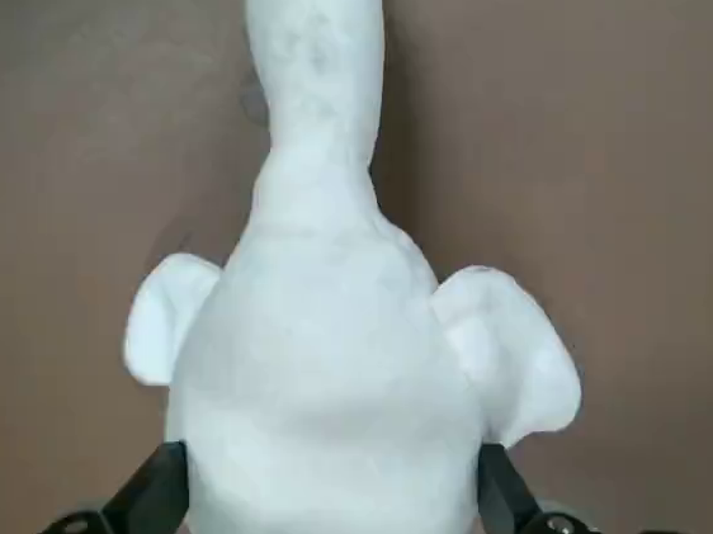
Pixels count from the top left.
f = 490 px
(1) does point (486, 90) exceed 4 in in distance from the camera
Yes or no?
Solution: Yes
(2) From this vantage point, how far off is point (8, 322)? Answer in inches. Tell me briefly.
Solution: I'd estimate 8.7 in.
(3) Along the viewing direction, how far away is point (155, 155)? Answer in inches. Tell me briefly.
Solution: Close to 8.3 in.
